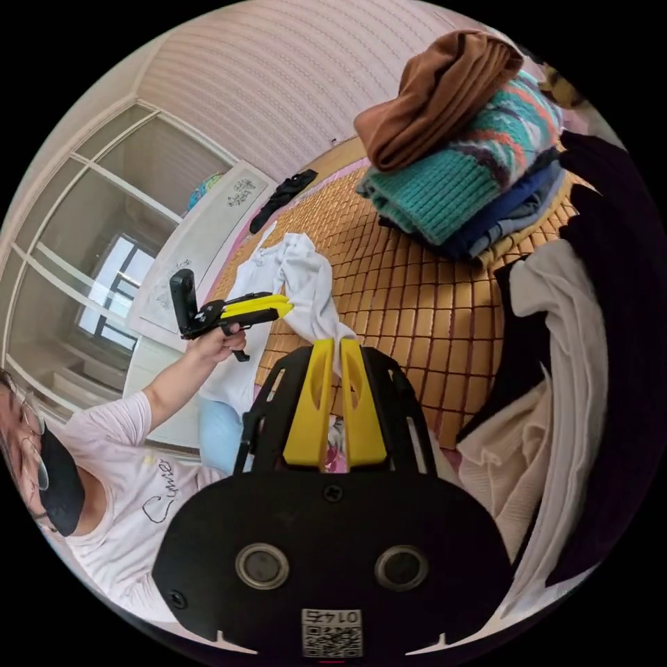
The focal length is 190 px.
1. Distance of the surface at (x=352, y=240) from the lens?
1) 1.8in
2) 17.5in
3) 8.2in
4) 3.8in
2
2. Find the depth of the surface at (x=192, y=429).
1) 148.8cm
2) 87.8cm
1
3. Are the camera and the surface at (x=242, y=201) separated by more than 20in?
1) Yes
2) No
1
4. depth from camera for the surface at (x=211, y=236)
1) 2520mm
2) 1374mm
2
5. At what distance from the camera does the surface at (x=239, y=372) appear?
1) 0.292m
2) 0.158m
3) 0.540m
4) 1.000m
3
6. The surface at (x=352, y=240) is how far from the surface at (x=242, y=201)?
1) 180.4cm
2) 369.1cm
1
